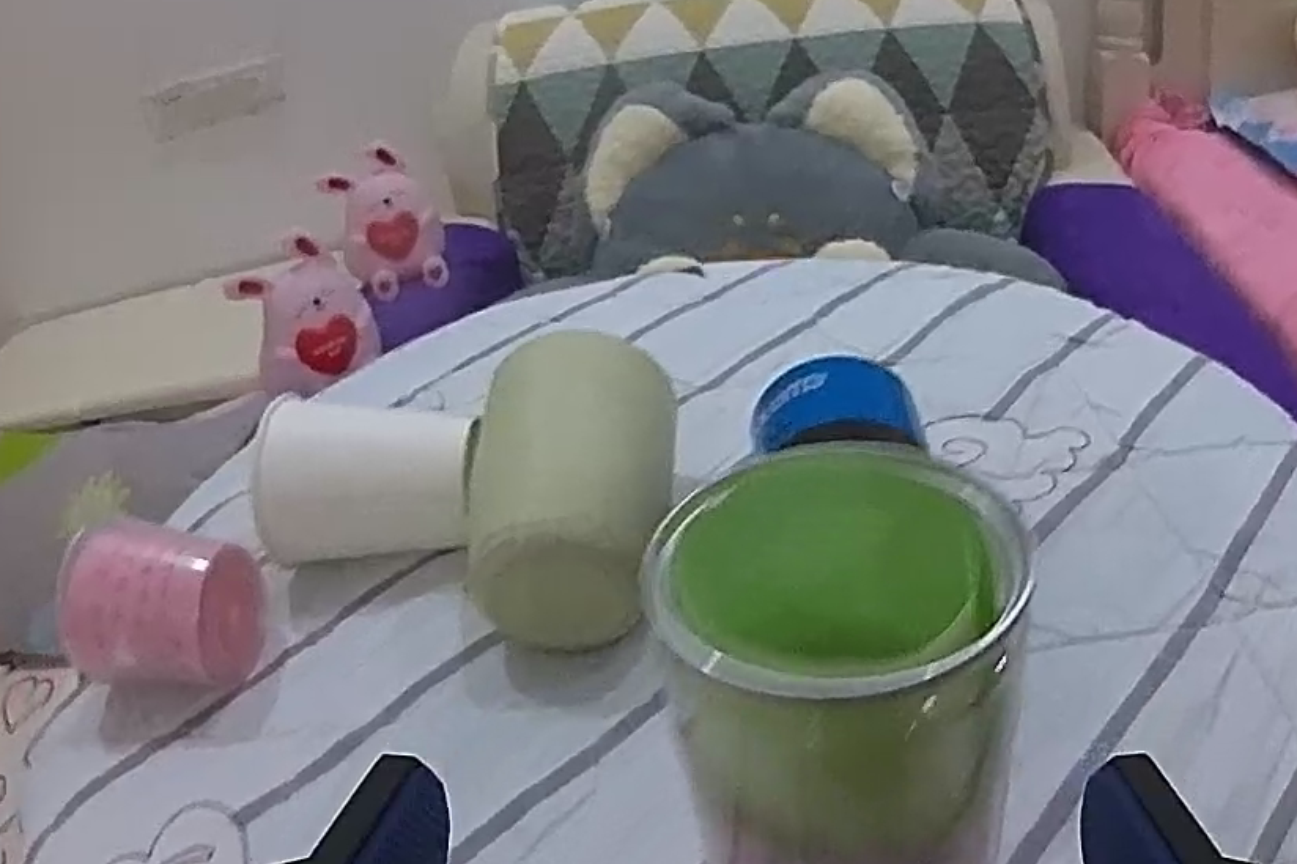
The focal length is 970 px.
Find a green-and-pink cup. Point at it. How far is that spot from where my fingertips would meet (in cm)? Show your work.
Where the fingertips would meet: at (756, 761), depth ≈ 13.1 cm
Green-and-pink cup: at (838, 732), depth ≈ 14.9 cm
Ahead = object depth − fingertip depth = 14.9 − 13.1 = 1.8 cm
Right of the fingertips ≈ 1.3 cm
Down from the fingertips ≈ 0.0 cm
Total distance = √(ahead² + right² + down²) = √(1.8² + 1.3² + 0.0²) = 2.2 cm
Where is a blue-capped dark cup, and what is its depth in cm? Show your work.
Position in the image: (835, 408)
Edge pixels: (755, 406), (913, 399)
Size in pixels = √((913 − 755)² + (406 − 399)²) = 158 px
Physical size ≈ 5.6 cm
Distance = focal length × physical size ÷ size in pixels = 970 × 5.6 ÷ 158 = 34.4 cm
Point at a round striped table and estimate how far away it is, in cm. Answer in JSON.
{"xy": [1252, 668], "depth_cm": 28.5}
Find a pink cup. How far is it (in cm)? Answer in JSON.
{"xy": [156, 605], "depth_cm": 29.9}
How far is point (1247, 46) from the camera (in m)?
1.08
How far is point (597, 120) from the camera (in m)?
1.05
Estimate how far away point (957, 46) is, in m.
1.02
